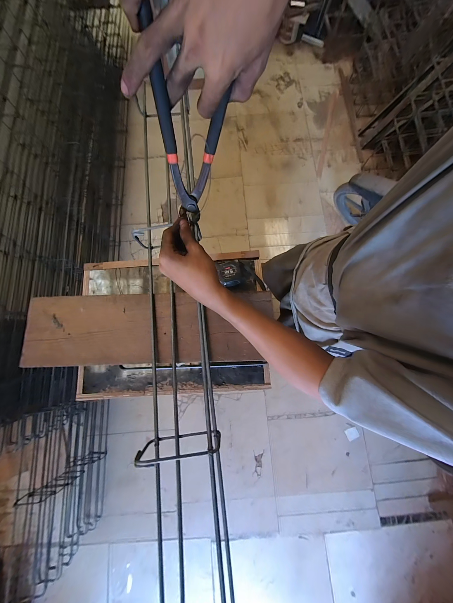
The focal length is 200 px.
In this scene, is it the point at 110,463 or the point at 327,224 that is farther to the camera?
the point at 327,224

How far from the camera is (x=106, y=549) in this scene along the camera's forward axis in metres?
1.22

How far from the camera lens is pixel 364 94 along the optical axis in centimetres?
181.6

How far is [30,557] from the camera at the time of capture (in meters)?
1.23

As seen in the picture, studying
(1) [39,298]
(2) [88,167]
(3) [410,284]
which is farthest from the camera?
(2) [88,167]

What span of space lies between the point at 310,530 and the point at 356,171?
8.596ft

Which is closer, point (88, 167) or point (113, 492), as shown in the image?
point (113, 492)

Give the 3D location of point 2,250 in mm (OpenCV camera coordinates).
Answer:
(-1051, -240, 945)

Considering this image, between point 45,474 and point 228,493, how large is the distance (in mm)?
1164

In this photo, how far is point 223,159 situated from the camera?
1638 millimetres

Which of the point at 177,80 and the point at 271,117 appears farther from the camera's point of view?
the point at 271,117

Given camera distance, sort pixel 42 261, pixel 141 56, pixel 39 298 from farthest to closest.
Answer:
1. pixel 42 261
2. pixel 39 298
3. pixel 141 56

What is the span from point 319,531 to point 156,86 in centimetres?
202.8

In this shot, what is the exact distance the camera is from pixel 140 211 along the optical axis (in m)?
1.61

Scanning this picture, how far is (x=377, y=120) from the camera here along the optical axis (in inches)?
66.99

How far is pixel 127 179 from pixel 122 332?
6.066ft

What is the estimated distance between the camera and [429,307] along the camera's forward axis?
0.659 ft

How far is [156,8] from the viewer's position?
0.15m

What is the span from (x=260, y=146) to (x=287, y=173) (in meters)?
0.32

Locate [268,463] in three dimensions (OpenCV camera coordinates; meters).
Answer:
(0.268, 1.040, 1.287)

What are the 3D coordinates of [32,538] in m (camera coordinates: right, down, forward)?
(-1.203, 1.474, 1.251)

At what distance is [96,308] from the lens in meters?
0.39

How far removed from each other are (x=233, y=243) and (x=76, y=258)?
41.44 inches
